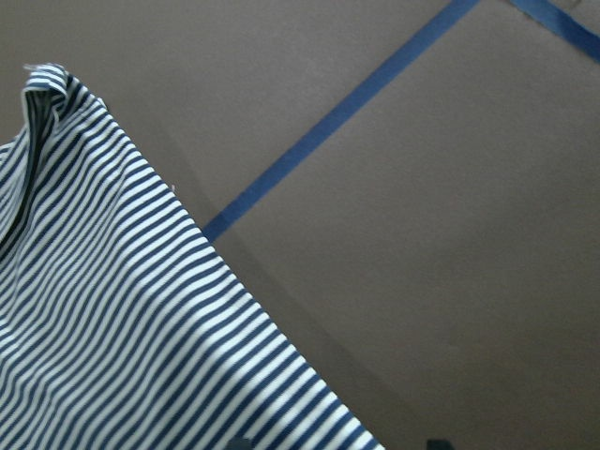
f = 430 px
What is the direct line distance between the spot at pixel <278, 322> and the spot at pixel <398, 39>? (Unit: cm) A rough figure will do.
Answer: 15cm
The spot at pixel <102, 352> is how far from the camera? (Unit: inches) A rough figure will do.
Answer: 8in
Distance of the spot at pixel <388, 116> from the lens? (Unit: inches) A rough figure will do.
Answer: 8in
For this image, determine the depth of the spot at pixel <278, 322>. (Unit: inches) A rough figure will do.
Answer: 8in
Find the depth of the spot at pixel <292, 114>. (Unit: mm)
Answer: 222mm
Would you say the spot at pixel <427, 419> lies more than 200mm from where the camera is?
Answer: nope
